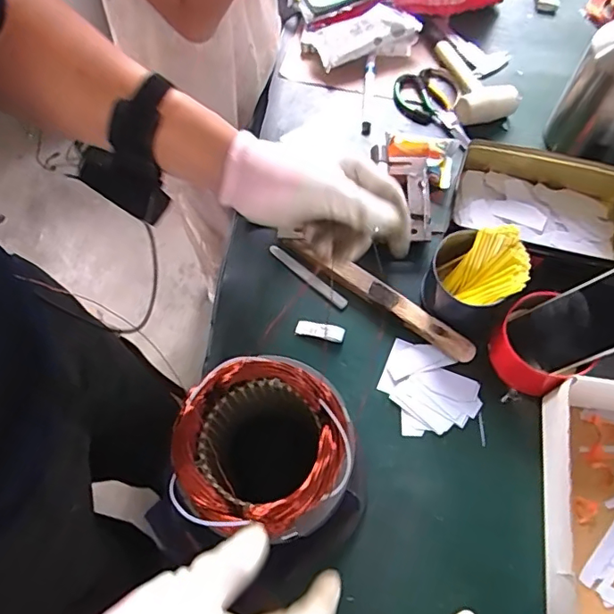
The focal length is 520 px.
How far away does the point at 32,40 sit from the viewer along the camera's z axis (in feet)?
1.174

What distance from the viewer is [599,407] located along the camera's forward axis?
1.952 ft

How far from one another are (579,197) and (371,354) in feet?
1.211

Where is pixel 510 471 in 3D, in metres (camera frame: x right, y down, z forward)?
(0.222, 0.180, 0.565)

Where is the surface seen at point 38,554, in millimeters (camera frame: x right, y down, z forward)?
(-247, 228, 476)

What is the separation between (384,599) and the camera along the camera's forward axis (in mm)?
525

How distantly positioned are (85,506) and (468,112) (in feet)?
2.345

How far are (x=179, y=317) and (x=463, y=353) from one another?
1104 millimetres

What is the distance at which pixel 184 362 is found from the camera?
5.061ft

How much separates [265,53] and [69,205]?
125.9 cm

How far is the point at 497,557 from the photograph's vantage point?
1.743ft

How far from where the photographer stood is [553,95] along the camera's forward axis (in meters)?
0.795

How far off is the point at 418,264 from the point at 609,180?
0.276m

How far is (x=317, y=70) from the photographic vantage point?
33.84 inches

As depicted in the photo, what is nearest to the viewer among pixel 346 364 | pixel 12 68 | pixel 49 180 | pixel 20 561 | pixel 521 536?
pixel 12 68

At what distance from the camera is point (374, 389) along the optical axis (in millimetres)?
619

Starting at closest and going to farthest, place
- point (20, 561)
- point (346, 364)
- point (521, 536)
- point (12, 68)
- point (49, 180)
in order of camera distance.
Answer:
point (12, 68) → point (20, 561) → point (521, 536) → point (346, 364) → point (49, 180)

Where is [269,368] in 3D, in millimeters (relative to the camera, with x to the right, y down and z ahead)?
(-33, 53, 449)

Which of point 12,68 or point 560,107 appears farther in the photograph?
point 560,107

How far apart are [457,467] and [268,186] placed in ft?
1.251

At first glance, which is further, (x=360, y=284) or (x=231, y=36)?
(x=231, y=36)

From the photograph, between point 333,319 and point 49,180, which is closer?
point 333,319

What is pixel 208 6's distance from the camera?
678 millimetres
